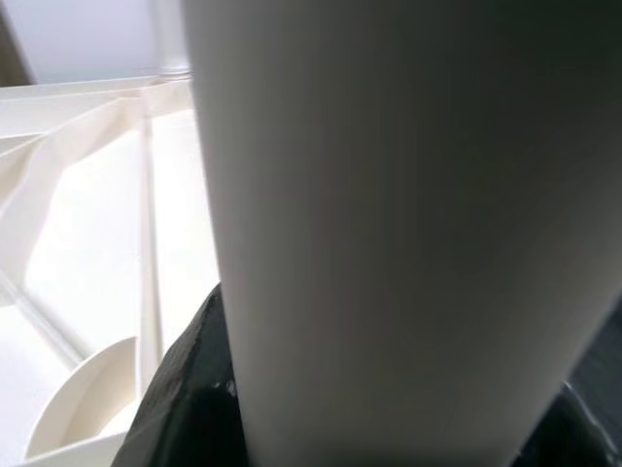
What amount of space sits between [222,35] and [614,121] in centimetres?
4.3

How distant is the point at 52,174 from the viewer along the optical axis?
29.5cm

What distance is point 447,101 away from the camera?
4.1cm

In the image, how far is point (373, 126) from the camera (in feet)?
0.141

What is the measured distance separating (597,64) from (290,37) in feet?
0.101

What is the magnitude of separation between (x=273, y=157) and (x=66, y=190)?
0.294 m

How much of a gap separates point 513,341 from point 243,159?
0.044 metres

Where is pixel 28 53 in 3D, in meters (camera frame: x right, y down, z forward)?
(-0.288, -0.179, 0.400)

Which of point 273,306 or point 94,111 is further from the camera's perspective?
point 94,111

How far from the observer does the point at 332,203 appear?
4.7 cm

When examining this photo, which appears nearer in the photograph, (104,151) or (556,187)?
(556,187)

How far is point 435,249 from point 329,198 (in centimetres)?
1.4

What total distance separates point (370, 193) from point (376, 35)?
17mm

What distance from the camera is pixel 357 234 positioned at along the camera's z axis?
4.9 centimetres

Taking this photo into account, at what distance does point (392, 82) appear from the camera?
0.041 metres

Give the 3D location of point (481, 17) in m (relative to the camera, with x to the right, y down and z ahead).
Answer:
(0.017, -0.021, 0.038)

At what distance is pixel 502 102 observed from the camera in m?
0.040

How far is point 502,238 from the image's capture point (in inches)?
1.84

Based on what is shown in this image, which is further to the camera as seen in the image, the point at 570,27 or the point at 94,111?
the point at 94,111

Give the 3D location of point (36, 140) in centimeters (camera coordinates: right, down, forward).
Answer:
(-23.3, -7.5, 33.2)

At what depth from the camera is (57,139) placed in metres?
0.334
